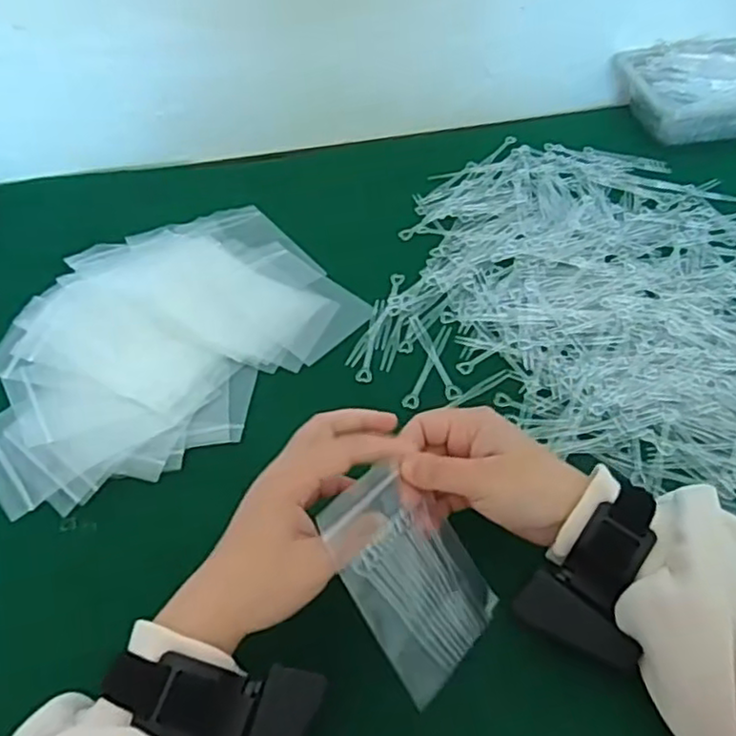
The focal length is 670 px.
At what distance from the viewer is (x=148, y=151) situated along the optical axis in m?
0.759

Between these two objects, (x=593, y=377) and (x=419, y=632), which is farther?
(x=593, y=377)

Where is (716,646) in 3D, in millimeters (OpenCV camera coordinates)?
(173, 139, 318)

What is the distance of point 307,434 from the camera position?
387mm

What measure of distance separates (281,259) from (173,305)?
0.100 m

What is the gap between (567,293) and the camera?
0.547 meters

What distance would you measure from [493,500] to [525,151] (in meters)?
0.437

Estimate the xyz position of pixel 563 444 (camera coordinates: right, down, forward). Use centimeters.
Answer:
(13.9, 5.5, 46.4)

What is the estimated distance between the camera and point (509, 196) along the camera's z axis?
633 millimetres

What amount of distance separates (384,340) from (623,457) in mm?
203

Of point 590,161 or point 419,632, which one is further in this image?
point 590,161

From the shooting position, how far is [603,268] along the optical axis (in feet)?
1.849

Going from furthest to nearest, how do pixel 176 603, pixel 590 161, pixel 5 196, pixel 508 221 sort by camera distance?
pixel 5 196, pixel 590 161, pixel 508 221, pixel 176 603

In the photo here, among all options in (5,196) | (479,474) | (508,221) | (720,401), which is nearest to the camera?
(479,474)

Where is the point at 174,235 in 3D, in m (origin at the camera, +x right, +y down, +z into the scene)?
(-0.166, -0.115, 0.603)

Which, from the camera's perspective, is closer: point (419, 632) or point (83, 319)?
point (419, 632)

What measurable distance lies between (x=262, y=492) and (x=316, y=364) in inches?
7.02

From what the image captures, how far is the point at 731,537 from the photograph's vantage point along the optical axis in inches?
14.61

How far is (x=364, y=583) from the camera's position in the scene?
353 millimetres

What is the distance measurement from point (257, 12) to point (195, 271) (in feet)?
1.087

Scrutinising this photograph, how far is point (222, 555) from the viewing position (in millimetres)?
348

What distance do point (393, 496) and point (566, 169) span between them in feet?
1.417

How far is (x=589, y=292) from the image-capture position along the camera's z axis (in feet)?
1.792
